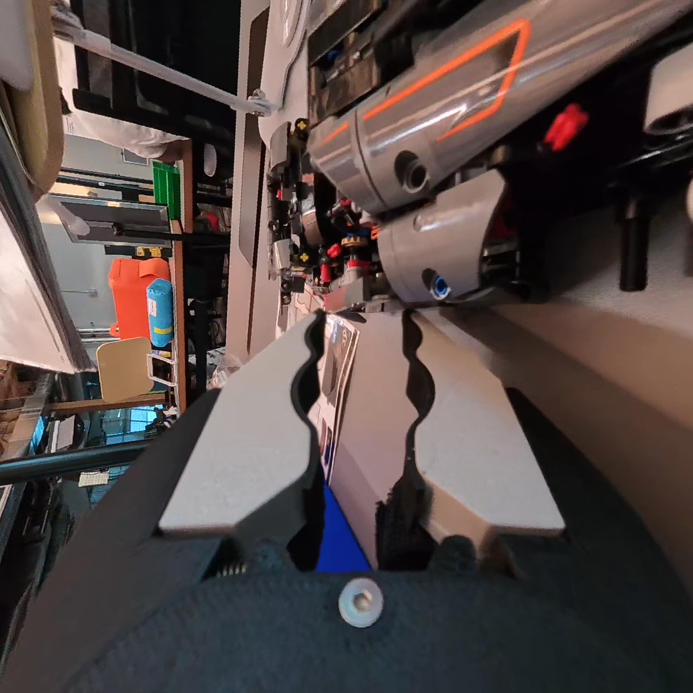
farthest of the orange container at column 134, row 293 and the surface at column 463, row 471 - the orange container at column 134, row 293
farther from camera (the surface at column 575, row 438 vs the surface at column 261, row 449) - the surface at column 575, row 438
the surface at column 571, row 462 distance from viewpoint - 7.1cm
